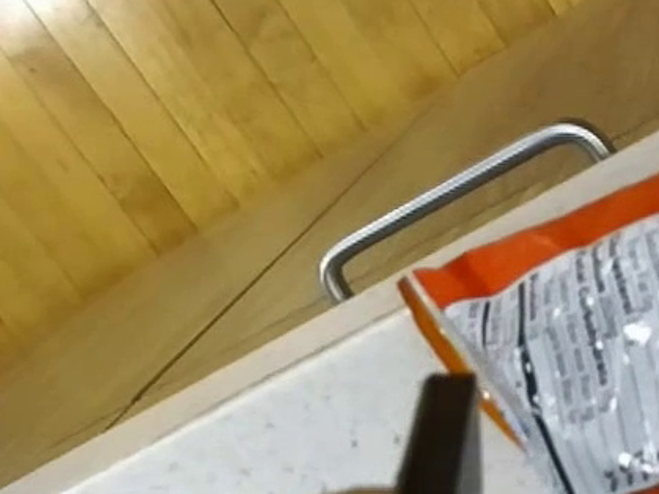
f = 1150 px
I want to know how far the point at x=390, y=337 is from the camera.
roughly 23.6 centimetres
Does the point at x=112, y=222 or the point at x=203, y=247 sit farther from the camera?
the point at x=112, y=222
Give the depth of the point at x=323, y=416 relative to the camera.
roughly 25.0 centimetres
